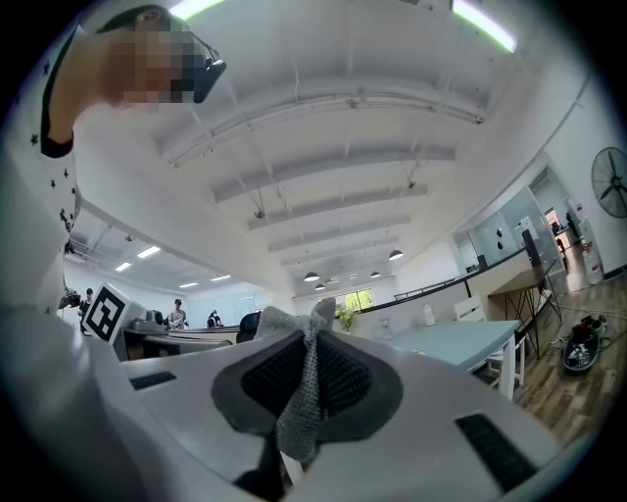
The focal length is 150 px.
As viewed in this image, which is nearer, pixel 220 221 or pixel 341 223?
pixel 220 221

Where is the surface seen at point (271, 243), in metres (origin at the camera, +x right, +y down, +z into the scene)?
(-1.471, -0.422, 5.052)

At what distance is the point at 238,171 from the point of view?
7.513 feet

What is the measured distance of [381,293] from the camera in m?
5.421

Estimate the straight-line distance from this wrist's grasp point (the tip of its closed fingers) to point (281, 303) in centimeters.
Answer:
565.0

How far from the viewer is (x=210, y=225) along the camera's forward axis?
2683 mm

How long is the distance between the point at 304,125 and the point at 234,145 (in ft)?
3.627

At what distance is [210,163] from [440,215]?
5.741 m

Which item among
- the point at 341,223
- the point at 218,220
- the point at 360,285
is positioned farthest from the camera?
the point at 360,285

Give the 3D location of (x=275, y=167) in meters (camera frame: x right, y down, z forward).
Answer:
(-0.706, -1.639, 2.458)

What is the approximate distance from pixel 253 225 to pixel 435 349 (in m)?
4.281

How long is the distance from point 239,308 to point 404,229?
705.1cm

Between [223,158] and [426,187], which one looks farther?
[426,187]

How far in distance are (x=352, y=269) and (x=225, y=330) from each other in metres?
5.284

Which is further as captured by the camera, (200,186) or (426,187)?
(426,187)

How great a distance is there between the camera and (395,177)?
10.590 feet

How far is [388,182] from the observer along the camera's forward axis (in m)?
3.392

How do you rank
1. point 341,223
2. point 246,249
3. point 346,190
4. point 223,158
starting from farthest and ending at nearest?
1. point 341,223
2. point 246,249
3. point 346,190
4. point 223,158

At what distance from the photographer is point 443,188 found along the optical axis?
10.605 ft

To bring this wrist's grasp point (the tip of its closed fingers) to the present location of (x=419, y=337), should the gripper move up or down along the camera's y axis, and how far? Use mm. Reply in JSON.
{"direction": "down", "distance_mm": 489}

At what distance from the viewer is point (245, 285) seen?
205.02 inches

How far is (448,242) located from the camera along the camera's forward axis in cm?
354.3

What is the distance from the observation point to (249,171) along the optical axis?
236.5cm

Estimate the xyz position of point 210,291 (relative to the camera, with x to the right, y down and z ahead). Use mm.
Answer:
(-4110, 1422, 5089)

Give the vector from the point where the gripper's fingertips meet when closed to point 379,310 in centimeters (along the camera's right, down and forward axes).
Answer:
(56.1, 40.8, 104.4)

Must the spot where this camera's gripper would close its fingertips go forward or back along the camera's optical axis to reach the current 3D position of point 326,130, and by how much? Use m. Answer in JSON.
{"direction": "forward", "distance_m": 1.850}

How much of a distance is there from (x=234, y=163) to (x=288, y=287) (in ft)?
15.823
